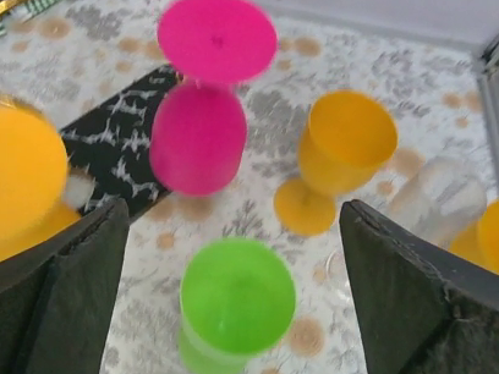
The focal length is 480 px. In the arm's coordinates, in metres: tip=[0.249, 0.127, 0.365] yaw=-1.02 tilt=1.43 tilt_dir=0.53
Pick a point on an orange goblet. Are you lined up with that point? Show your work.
Orange goblet: pixel (350, 133)
Spot straight below the gripper: (197, 336)
Gap right in the picture: about 0.141 m
Gap up in the picture: about 0.193 m
Picture right, in the arm's axes = (cos(yaw), sin(yaw)) = (cos(-1.02), sin(-1.02)) = (0.523, -0.852)
Picture up, in the arm's axes = (-sin(yaw), cos(yaw)) = (0.852, 0.523)
Move = gap right * picture right + gap up * picture up = 0.141 * (0.523, -0.852) + 0.193 * (0.852, 0.523) = (0.238, -0.019) m
Goal = tip + move = (0.249, 0.127) + (0.238, -0.019) = (0.487, 0.108) m
Distance to move = sqrt(0.238^2 + (-0.019)^2) = 0.239 m
Lined up (within 0.02 m)? 0.239 >= 0.02, so no
